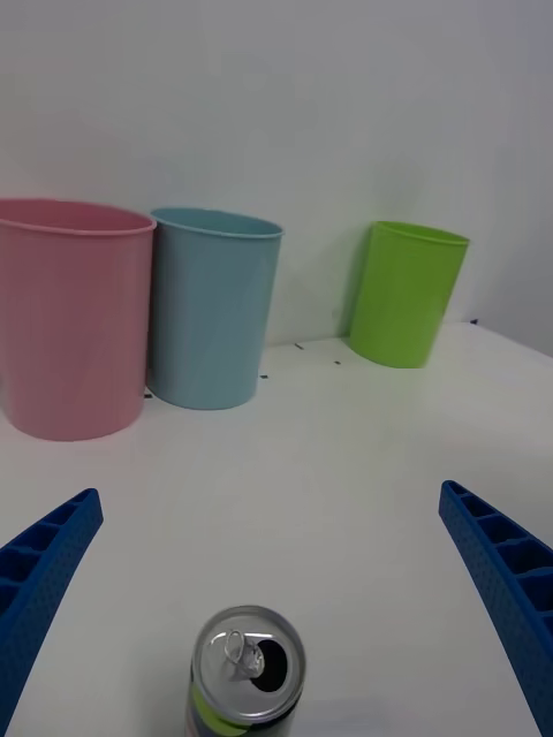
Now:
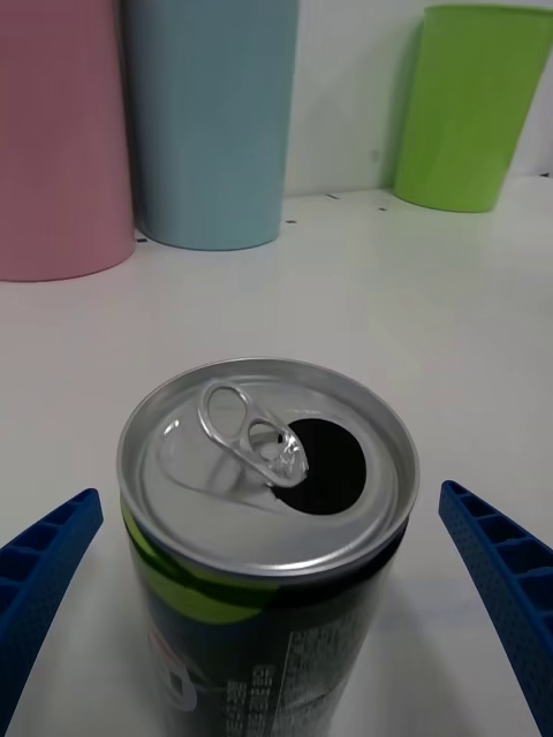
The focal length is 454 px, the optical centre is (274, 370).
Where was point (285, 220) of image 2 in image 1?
[260, 375]
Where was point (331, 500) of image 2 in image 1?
[272, 684]
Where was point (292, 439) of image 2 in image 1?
[258, 653]
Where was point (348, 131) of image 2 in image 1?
[314, 298]
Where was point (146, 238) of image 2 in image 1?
[152, 395]
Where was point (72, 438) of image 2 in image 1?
[112, 591]
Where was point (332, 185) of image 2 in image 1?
[300, 336]
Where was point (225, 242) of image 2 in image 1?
[213, 404]
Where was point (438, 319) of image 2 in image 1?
[367, 485]
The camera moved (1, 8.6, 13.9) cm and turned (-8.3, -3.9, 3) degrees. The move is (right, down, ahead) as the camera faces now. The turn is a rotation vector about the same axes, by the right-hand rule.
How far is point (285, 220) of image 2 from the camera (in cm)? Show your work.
In image 1: (260, 375)
Lens distortion: small
With the camera's turn undone = (260, 375) rotated by (8.3, 3.9, -3) degrees = (290, 309)
Parallax in y = 309 - 220 = 89 px
Pixels from centre = 309 - 370 = -61 px
Depth = (focal length · move down - pixels from centre · move ahead) / parallax = (454 · 8.6 - (-61) · 13.9) / 89 = (3904.4 - (-847.9)) / 89 = 4752.3 / 89 = 53.4 cm
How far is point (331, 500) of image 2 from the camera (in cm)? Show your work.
In image 1: (272, 684)
Lens distortion: small
With the camera's turn undone = (272, 684) rotated by (8.3, 3.9, -3) degrees = (315, 595)
Parallax in y = 595 - 500 = 95 px
Pixels from centre = 595 - 370 = 225 px
Depth = (focal length · move down - pixels from centre · move ahead) / parallax = (454 · 8.6 - 225 · 13.9) / 95 = (3904.4 - 3127.5) / 95 = 776.9 / 95 = 8.2 cm
